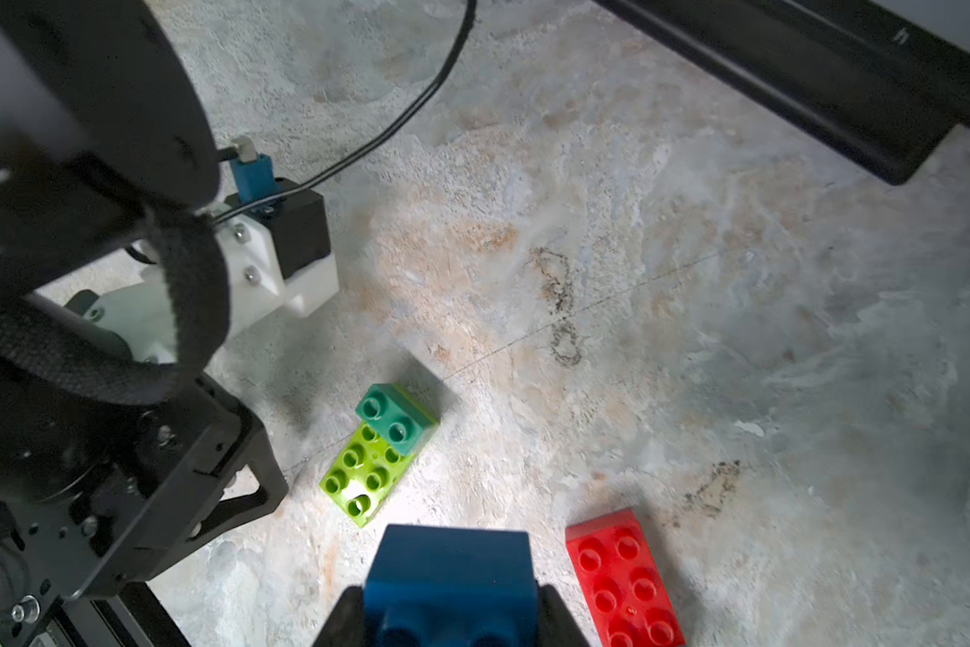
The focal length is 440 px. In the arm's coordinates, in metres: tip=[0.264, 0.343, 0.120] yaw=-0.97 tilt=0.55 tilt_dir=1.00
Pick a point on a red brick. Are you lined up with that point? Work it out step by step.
Red brick: pixel (626, 593)
Spot straight below the gripper: (442, 610)
Error right in the image ≈ 0.053 m
Error up in the image ≈ -0.035 m (as if seen from straight overhead; perspective puts the point's pixel above the landing spot)
Image right, in the arm's axes = (cos(yaw), sin(yaw)) = (cos(-0.97), sin(-0.97)) = (0.565, -0.825)
Image up, in the arm's axes = (-sin(yaw), cos(yaw)) = (0.825, 0.565)
Move = error right × image right + error up × image up = 0.053 × (0.565, -0.825) + (-0.035) × (0.825, 0.565) = (0.001, -0.064) m
Goal = tip + move = (0.264, 0.343) + (0.001, -0.064) = (0.265, 0.279) m
Distance to move = √(0.001² + (-0.064)²) = 0.064 m
Lined up (within 0.02 m)? 0.064 ≥ 0.02, so no
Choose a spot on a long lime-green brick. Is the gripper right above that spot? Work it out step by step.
Long lime-green brick: pixel (363, 471)
Spot straight below the gripper: (442, 610)
Error right in the image ≈ -0.066 m
Error up in the image ≈ 0.004 m
Image right, in the arm's axes = (cos(yaw), sin(yaw)) = (cos(-0.97), sin(-0.97)) = (0.565, -0.825)
Image up, in the arm's axes = (-sin(yaw), cos(yaw)) = (0.825, 0.565)
Move = error right × image right + error up × image up = -0.066 × (0.565, -0.825) + 0.004 × (0.825, 0.565) = (-0.034, 0.057) m
Goal = tip + move = (0.264, 0.343) + (-0.034, 0.057) = (0.230, 0.400) m
Distance to move = √((-0.034)² + 0.057²) = 0.066 m
Lined up (within 0.02 m)? 0.066 ≥ 0.02, so no
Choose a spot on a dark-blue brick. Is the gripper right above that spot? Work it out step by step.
Dark-blue brick: pixel (450, 576)
Spot straight below the gripper: (442, 610)
Error right in the image ≈ 0.004 m
Error up in the image ≈ 0.011 m
Image right, in the arm's axes = (cos(yaw), sin(yaw)) = (cos(-0.97), sin(-0.97)) = (0.565, -0.825)
Image up, in the arm's axes = (-sin(yaw), cos(yaw)) = (0.825, 0.565)
Move = error right × image right + error up × image up = 0.004 × (0.565, -0.825) + 0.011 × (0.825, 0.565) = (0.011, 0.003) m
Goal = tip + move = (0.264, 0.343) + (0.011, 0.003) = (0.275, 0.346) m
Distance to move = √(0.011² + 0.003²) = 0.011 m
Lined up (within 0.02 m)? 0.011 < 0.02, so yes
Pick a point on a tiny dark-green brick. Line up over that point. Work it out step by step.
Tiny dark-green brick: pixel (397, 418)
Spot straight below the gripper: (442, 610)
Error right in the image ≈ -0.045 m
Error up in the image ≈ 0.031 m
Image right, in the arm's axes = (cos(yaw), sin(yaw)) = (cos(-0.97), sin(-0.97)) = (0.565, -0.825)
Image up, in the arm's axes = (-sin(yaw), cos(yaw)) = (0.825, 0.565)
Move = error right × image right + error up × image up = -0.045 × (0.565, -0.825) + 0.031 × (0.825, 0.565) = (0.000, 0.055) m
Goal = tip + move = (0.264, 0.343) + (0.000, 0.055) = (0.264, 0.398) m
Distance to move = √(0.000² + 0.055²) = 0.055 m
Lined up already (within 0.02 m)? 0.055 ≥ 0.02, so no
